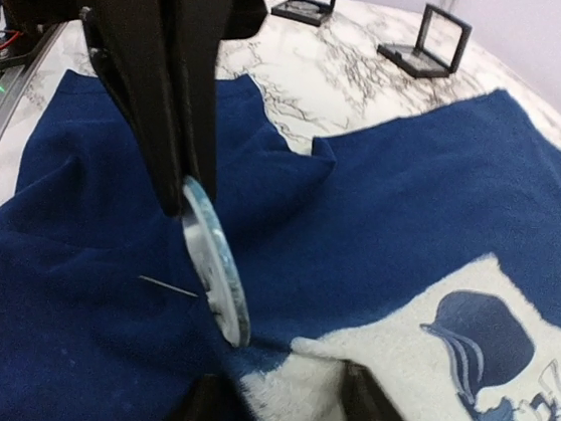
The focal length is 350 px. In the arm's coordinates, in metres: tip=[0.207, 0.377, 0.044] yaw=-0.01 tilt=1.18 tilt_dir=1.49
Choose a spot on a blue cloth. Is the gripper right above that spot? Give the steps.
Blue cloth: at (80, 353)
Spot straight below the gripper: (266, 407)
Gap right in the picture ≈ -0.073 m
Gap up in the picture ≈ 0.013 m
Picture right, in the arm's axes = (cos(yaw), sin(yaw)) = (cos(-0.01), sin(-0.01)) = (1.000, -0.010)
Picture up, in the arm's axes = (-sin(yaw), cos(yaw)) = (0.010, 1.000)
Move = gap right × picture right + gap up × picture up = -0.073 × (1.000, -0.010) + 0.013 × (0.010, 1.000) = (-0.073, 0.014) m
New position = tip + move = (0.207, 0.377) + (-0.073, 0.014) = (0.134, 0.391) m
Distance to move = √((-0.073)² + 0.014²) = 0.074 m
Lined up (within 0.02 m)? 0.074 ≥ 0.02, so no
